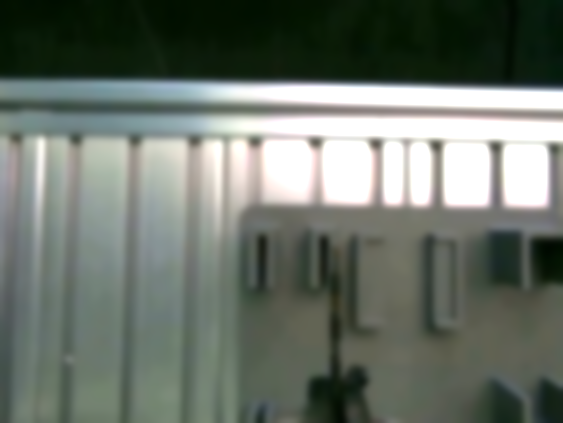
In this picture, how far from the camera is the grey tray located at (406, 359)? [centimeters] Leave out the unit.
27.2
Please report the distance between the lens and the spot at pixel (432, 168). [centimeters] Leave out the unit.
28.4
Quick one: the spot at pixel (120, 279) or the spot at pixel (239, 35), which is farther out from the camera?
spot at pixel (239, 35)
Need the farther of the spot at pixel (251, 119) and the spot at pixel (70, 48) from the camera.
spot at pixel (70, 48)
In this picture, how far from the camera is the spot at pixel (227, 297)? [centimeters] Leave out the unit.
28.5
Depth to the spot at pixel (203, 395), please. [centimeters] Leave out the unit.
28.4
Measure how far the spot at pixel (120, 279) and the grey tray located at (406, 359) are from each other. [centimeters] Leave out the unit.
19.0
